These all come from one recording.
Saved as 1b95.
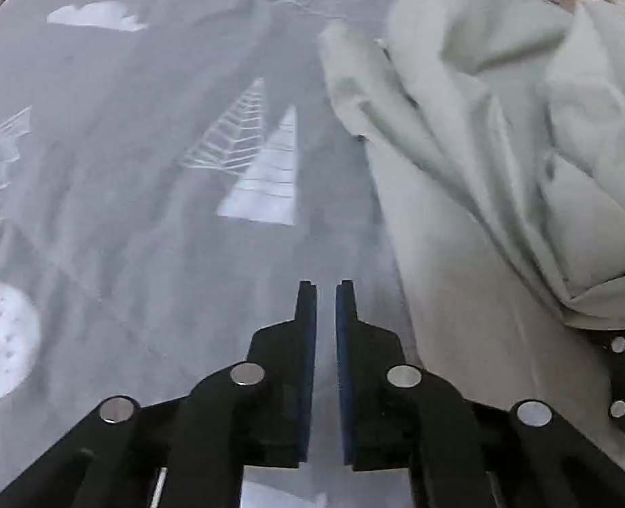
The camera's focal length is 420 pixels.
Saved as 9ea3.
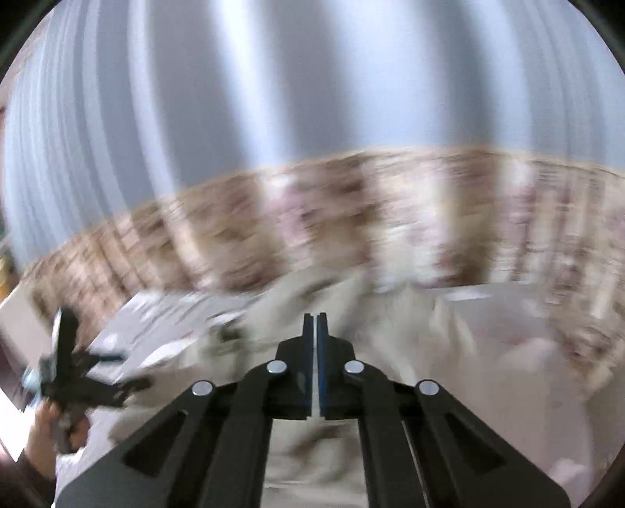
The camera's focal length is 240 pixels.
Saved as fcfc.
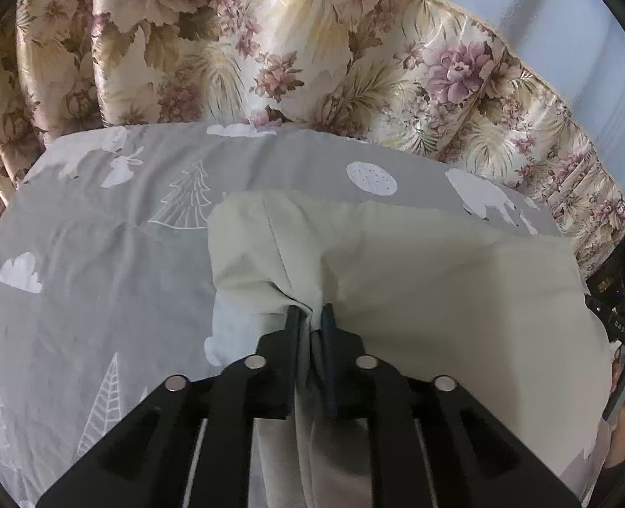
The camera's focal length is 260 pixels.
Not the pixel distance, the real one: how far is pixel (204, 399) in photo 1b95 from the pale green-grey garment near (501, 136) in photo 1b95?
Around 6.3 inches

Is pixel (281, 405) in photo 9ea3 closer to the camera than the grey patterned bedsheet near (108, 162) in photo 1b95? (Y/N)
Y

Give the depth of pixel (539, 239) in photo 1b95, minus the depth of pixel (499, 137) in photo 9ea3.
-5.8 inches

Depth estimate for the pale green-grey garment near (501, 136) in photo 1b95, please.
Around 6.6 inches

